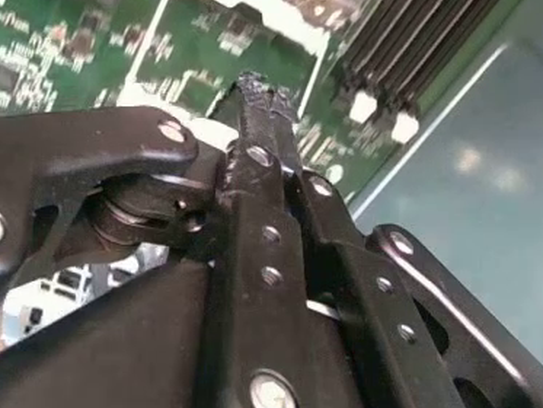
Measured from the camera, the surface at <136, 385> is 64 millimeters away.
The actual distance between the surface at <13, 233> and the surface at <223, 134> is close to 74 millimeters.
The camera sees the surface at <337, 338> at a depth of 90 millimeters.
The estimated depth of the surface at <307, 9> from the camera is 208 millimeters.
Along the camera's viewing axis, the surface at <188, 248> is 115 millimeters out.
